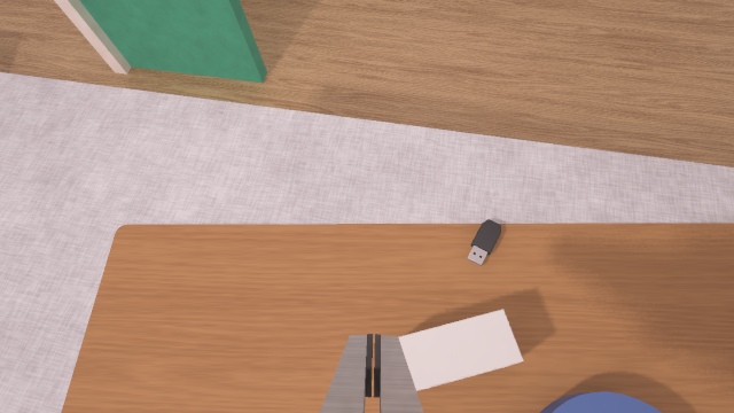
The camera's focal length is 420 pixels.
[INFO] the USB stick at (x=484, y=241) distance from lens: 327 millimetres
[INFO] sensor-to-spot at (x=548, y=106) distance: 1395 millimetres
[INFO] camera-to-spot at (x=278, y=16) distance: 1659 millimetres
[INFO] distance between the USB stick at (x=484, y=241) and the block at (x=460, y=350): 96 millimetres
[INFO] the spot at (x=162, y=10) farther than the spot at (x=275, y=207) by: 930 millimetres
